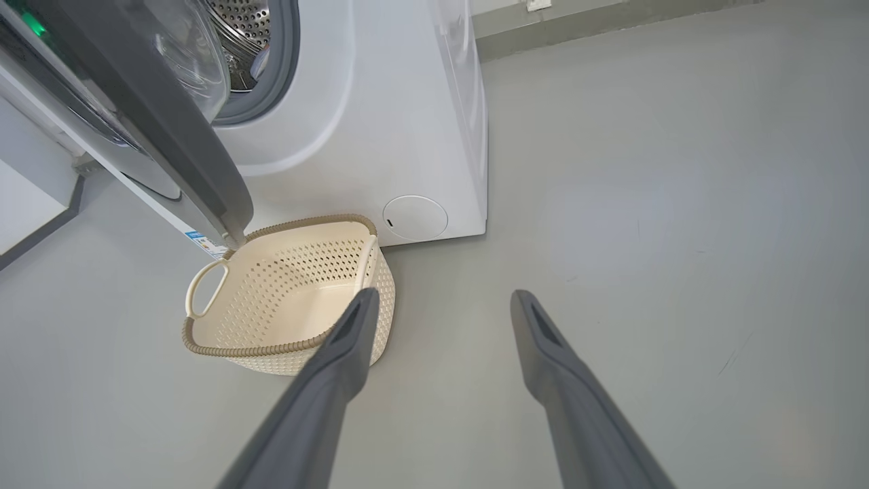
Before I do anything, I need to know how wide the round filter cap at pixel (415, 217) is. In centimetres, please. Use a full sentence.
The true width of the round filter cap at pixel (415, 217) is 10 cm.

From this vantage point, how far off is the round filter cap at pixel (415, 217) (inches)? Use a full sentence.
In camera coordinates, the round filter cap at pixel (415, 217) has a depth of 21 in.

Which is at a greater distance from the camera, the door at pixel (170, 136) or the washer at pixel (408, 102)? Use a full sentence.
Of the door at pixel (170, 136) and the washer at pixel (408, 102), the more distant from the viewpoint is the washer.

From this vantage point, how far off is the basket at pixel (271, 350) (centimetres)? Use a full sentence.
The estimated depth of the basket at pixel (271, 350) from the camera is 36 cm.

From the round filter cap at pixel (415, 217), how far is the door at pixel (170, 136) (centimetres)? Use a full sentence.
The 3D distance between the round filter cap at pixel (415, 217) and the door at pixel (170, 136) comes to 38 cm.

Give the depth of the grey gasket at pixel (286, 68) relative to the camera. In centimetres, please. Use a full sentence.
The grey gasket at pixel (286, 68) is at a depth of 39 cm.

